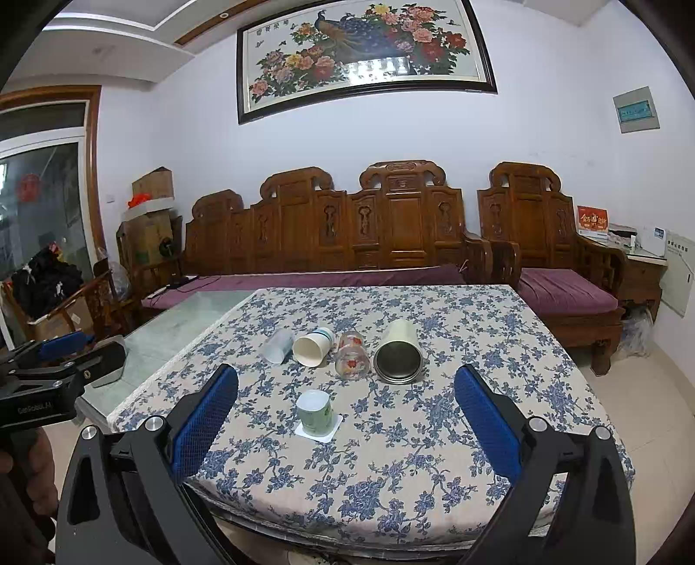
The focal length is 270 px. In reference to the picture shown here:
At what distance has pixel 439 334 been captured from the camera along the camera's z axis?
627 millimetres

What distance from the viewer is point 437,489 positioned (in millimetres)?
260

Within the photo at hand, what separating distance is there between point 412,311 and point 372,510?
0.58 m

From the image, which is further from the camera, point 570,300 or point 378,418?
point 570,300

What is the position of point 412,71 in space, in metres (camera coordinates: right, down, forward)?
(0.429, -1.430, 1.244)

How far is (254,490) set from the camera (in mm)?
276

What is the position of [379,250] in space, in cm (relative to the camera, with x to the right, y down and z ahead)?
(20.3, -26.2, 160.3)

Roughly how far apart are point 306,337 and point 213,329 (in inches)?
16.01

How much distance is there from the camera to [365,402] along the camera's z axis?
44.3cm

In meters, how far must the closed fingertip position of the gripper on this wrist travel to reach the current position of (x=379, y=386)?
0.38

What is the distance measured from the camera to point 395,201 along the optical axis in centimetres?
154.2

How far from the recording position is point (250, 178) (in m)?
1.77

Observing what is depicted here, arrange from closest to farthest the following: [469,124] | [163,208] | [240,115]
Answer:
[469,124]
[240,115]
[163,208]

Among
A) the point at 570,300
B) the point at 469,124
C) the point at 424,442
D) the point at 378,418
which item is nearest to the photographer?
the point at 424,442

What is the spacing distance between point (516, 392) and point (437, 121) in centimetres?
159.5

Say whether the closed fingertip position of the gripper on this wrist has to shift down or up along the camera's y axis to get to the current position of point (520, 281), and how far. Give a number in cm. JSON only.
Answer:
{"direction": "up", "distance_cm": 9.1}

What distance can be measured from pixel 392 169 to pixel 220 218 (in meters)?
1.33

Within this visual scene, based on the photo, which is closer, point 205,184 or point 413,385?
point 413,385

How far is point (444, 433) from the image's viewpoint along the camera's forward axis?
0.35 meters

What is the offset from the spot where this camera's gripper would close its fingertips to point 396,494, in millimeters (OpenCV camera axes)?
(63, 218, 135)

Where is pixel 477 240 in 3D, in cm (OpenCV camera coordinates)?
(56.0, -22.6, 102.5)

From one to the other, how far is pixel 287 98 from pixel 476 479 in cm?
211.1

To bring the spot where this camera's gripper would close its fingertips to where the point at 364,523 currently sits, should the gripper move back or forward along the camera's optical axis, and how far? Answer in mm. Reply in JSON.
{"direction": "forward", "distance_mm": 101}

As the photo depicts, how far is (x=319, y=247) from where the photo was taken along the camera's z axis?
1704 mm

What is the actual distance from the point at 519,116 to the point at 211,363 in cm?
205.0

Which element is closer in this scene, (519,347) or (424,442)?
(424,442)

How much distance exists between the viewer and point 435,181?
1.46 metres
